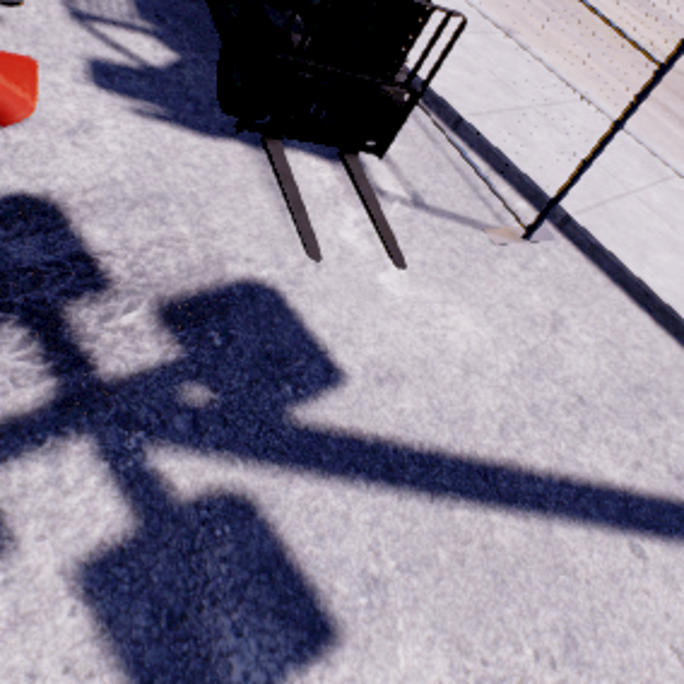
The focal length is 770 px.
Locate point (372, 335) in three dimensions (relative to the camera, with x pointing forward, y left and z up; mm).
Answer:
(4370, -155, 67)

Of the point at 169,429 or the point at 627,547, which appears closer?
the point at 169,429

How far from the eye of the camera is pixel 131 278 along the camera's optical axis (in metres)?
3.79

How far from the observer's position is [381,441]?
3.92 meters

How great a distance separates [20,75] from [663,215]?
219 inches

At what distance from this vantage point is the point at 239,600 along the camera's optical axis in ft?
10.2

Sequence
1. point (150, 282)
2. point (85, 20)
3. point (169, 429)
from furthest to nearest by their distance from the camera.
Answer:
point (85, 20) → point (150, 282) → point (169, 429)

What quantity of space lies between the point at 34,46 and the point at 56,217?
1565mm

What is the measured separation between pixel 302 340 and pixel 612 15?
11542mm

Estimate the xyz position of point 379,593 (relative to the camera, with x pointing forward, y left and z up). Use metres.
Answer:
(3.42, -0.14, -0.96)

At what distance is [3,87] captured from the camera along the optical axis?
12.7 ft

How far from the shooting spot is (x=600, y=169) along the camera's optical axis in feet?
23.3

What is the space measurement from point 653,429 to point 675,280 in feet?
5.64

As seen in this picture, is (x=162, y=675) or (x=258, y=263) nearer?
(x=162, y=675)

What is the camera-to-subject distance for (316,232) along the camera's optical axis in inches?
186

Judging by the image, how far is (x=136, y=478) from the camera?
318 cm

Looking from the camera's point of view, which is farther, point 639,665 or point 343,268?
point 343,268

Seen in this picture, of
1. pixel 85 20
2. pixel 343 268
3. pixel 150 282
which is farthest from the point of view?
pixel 85 20

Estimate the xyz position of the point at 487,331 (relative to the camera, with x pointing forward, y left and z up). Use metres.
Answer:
(4.90, -0.88, 0.11)

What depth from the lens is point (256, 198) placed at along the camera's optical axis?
4660mm

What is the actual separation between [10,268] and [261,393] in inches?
51.1

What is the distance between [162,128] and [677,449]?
3.73 metres

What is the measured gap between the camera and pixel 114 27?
5.14 metres
